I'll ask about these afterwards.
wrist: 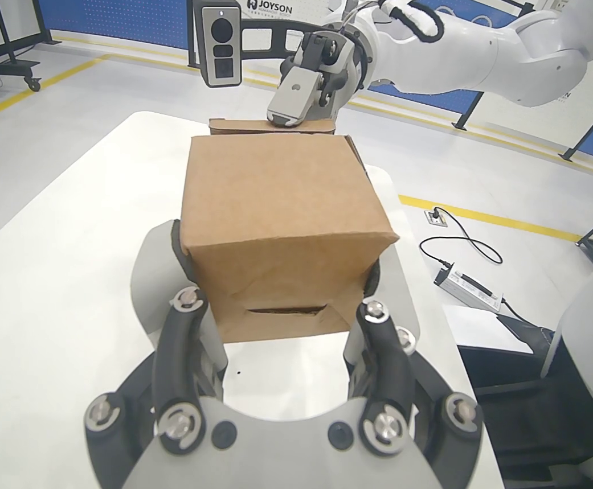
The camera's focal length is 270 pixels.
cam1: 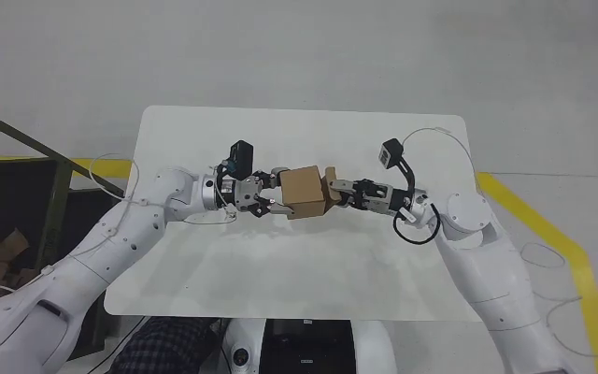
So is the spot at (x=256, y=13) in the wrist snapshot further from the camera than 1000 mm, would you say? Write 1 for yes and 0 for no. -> 1
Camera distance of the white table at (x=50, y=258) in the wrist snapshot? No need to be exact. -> 299 mm.
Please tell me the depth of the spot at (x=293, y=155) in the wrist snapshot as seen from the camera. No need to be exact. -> 127 mm.
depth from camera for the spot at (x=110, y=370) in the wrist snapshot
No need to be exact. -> 240 mm.
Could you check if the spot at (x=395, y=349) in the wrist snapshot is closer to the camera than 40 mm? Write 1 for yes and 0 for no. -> 0
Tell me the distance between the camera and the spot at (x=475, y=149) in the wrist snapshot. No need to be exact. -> 2611 mm.
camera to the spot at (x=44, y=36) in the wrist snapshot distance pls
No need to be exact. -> 2403 mm.
